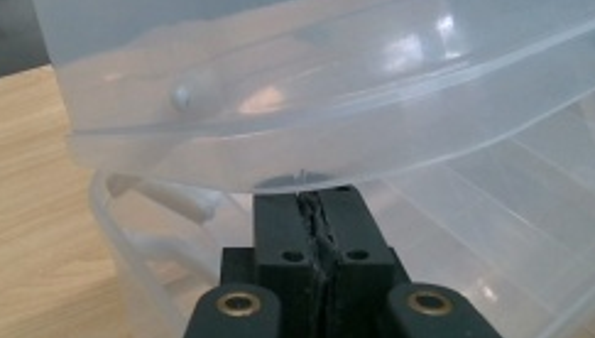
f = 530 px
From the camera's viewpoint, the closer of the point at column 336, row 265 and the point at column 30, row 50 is the point at column 336, row 265.
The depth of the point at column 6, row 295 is 0.28 meters.
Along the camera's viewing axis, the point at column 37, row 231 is 0.32 meters out.
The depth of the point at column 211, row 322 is 0.07 meters.
